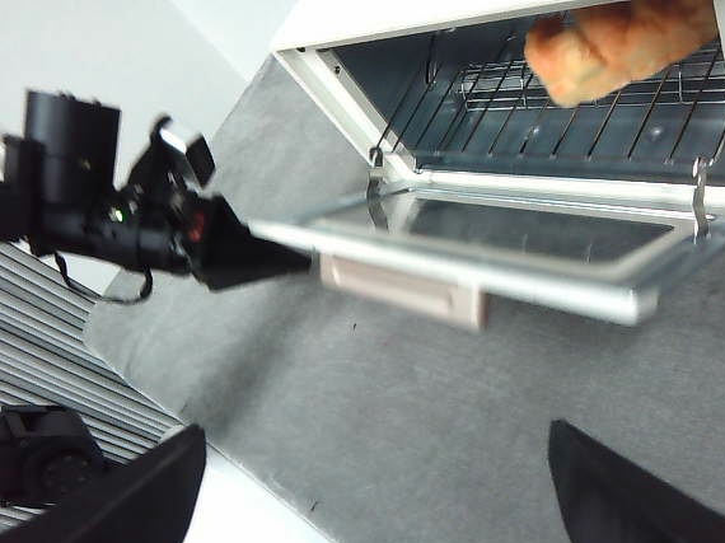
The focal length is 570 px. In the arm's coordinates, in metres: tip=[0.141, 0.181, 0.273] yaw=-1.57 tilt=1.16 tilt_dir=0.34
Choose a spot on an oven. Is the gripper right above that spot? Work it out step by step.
Oven: pixel (585, 209)
Where the gripper would land: below the picture
Error right in the picture ≈ 0.023 m
Error up in the picture ≈ 0.256 m
Picture right, in the arm's axes = (cos(yaw), sin(yaw)) = (cos(-1.57), sin(-1.57)) = (0.001, -1.000)
Picture up, in the arm's axes = (-sin(yaw), cos(yaw)) = (1.000, 0.001)
Move = error right · picture right + error up · picture up = 0.023 · (0.001, -1.000) + 0.256 · (1.000, 0.001) = (0.256, -0.023) m
Target = tip + move = (0.141, 0.181) + (0.256, -0.023) = (0.397, 0.158) m
Distance to move = √(0.256² + (-0.023)²) = 0.257 m
Lined up (within 0.02 m)? 0.257 ≥ 0.02, so no
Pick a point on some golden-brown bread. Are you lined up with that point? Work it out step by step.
Golden-brown bread: pixel (618, 43)
Where the gripper would land: below the picture
Error right in the picture ≈ 0.079 m
Error up in the picture ≈ 0.231 m
Picture right, in the arm's axes = (cos(yaw), sin(yaw)) = (cos(-1.57), sin(-1.57)) = (0.001, -1.000)
Picture up, in the arm's axes = (-sin(yaw), cos(yaw)) = (1.000, 0.001)
Move = error right · picture right + error up · picture up = 0.079 · (0.001, -1.000) + 0.231 · (1.000, 0.001) = (0.231, -0.079) m
Target = tip + move = (0.141, 0.181) + (0.231, -0.079) = (0.372, 0.102) m
Distance to move = √(0.231² + (-0.079)²) = 0.244 m
Lined up (within 0.02 m)? 0.244 ≥ 0.02, so no
